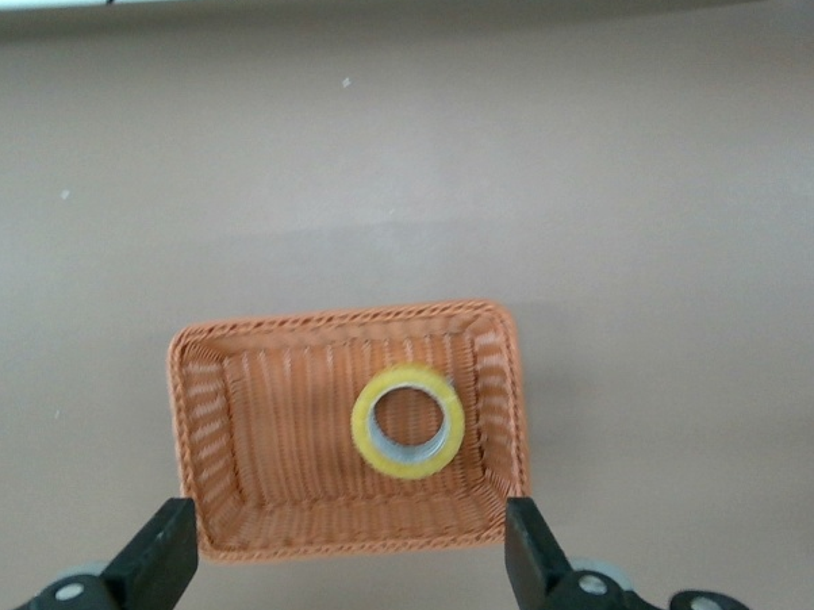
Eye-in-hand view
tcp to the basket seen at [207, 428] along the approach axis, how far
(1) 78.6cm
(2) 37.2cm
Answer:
(2)
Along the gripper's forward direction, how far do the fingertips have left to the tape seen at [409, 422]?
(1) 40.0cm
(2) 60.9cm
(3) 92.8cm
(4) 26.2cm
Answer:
(1)
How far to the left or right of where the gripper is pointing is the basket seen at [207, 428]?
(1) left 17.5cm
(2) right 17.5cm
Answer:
(1)
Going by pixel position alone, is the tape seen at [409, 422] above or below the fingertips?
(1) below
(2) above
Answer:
(2)
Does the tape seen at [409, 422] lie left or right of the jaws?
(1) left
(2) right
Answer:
(2)
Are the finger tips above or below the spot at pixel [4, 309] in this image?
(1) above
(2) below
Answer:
(2)
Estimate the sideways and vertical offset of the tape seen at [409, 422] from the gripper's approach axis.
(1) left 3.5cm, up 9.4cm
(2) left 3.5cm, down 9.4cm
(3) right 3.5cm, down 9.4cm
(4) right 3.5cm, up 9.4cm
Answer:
(3)
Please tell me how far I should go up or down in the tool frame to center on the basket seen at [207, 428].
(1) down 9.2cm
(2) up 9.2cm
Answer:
(1)
